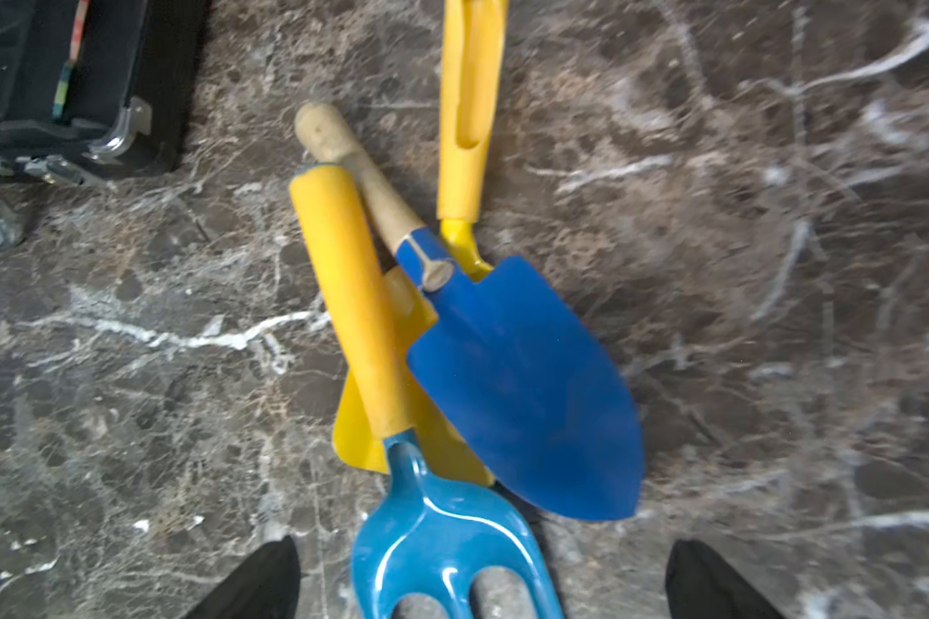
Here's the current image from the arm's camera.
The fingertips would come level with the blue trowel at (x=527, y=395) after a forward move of seven centimetres.
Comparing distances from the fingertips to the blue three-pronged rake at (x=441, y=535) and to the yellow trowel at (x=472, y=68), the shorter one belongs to the blue three-pronged rake.
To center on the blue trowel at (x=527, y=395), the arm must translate right.
